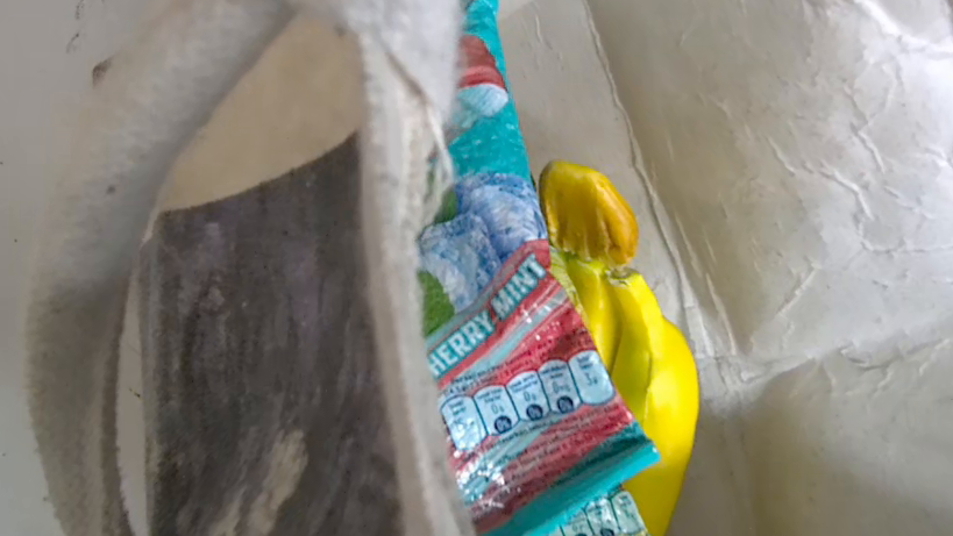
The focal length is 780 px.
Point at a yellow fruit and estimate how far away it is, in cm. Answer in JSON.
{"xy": [589, 216], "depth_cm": 26.0}
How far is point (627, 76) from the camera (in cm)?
29.3
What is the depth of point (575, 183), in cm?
25.6
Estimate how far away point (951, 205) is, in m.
0.236
